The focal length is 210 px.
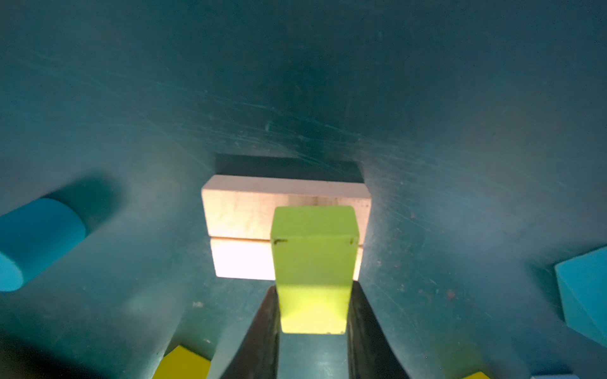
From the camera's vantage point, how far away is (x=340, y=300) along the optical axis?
8.3 centimetres

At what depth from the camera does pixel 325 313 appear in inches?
3.42

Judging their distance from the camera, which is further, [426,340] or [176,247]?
[426,340]

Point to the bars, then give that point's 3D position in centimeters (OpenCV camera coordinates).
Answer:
(242, 226), at (-2.9, 2.3, 9.9)

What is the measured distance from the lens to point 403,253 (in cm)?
12.2

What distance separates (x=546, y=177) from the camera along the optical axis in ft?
0.333

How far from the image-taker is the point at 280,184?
0.325 feet

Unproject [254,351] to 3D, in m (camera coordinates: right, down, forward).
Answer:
(-0.015, 0.049, 0.062)

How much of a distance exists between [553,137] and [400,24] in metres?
0.085

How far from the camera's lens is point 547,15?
77 millimetres

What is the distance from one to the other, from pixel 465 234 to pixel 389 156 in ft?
0.207

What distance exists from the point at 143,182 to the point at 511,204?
0.187 meters

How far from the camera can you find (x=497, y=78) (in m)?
0.085

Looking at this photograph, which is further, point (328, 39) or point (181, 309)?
point (181, 309)

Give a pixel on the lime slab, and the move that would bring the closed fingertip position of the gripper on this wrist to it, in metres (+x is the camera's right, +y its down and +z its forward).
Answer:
(314, 262), offset (0.004, -0.022, -0.020)

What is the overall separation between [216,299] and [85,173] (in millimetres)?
100

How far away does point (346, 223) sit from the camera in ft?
0.239

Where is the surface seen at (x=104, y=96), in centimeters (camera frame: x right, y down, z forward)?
(-8.8, -3.1, 9.2)

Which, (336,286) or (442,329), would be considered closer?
(336,286)
